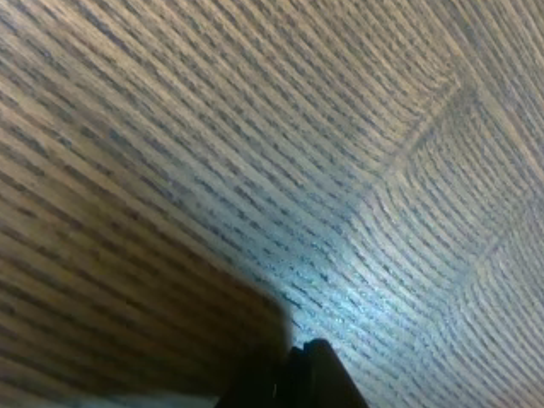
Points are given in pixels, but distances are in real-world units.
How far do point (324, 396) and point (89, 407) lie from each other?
0.120 feet

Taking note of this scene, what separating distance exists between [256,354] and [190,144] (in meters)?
0.035

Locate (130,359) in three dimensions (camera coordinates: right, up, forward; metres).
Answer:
(-0.021, -0.023, 0.086)

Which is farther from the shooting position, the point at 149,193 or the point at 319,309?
the point at 319,309

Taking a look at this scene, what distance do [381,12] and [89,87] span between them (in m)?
0.046

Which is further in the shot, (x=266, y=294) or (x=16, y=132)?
(x=266, y=294)

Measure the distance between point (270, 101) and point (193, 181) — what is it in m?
0.016

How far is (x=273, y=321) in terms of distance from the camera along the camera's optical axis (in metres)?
0.096

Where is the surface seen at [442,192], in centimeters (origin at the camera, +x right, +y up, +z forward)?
(3.3, 0.2, 10.5)

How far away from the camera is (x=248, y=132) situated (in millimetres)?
82

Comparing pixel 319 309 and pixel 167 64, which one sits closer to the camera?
pixel 167 64

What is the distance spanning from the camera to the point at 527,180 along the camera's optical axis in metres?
0.117

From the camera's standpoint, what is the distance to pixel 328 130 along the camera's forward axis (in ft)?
0.290

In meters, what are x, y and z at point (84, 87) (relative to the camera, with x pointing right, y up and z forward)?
(-0.023, 0.015, 0.070)

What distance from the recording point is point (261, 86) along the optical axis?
0.081m

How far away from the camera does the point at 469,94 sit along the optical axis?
3.96 inches

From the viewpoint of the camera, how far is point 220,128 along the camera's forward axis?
80 mm

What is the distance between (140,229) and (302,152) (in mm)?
27

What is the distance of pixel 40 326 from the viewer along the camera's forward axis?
77mm

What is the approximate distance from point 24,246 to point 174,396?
0.036 metres

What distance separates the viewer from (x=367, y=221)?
99 mm
